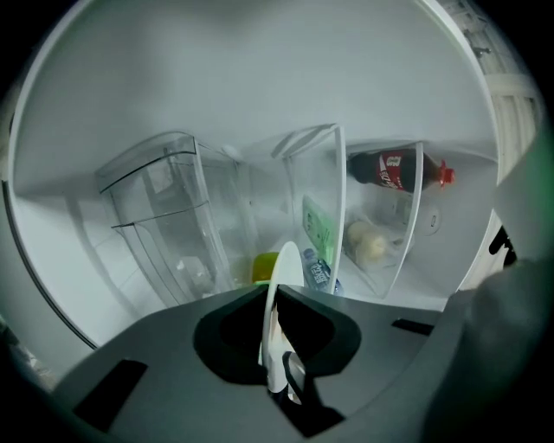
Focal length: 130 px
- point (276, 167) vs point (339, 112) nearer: Point (339, 112)
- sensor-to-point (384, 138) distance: 16.8 cm
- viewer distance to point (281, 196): 42.7 cm
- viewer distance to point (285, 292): 8.9 cm
